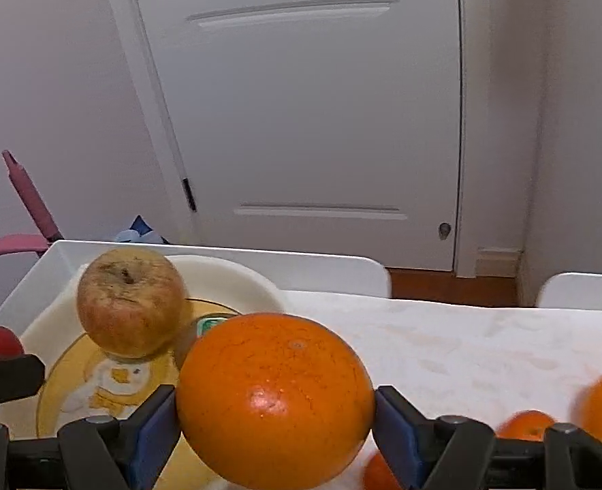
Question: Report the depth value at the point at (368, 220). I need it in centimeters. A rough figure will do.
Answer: 140 cm

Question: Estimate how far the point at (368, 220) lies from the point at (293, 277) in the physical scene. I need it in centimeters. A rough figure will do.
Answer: 106 cm

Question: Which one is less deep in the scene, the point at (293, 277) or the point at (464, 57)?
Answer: the point at (293, 277)

